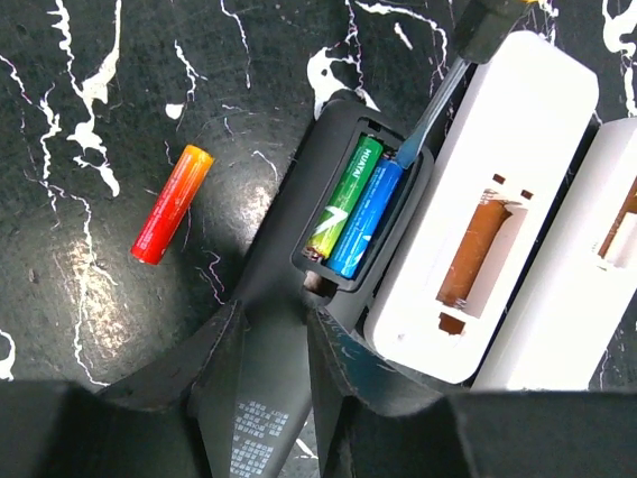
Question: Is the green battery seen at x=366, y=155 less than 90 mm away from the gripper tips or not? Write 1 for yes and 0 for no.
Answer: 1

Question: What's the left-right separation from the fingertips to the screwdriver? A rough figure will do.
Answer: 51 mm right.

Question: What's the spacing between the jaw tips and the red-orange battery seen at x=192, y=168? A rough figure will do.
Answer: 56 mm.

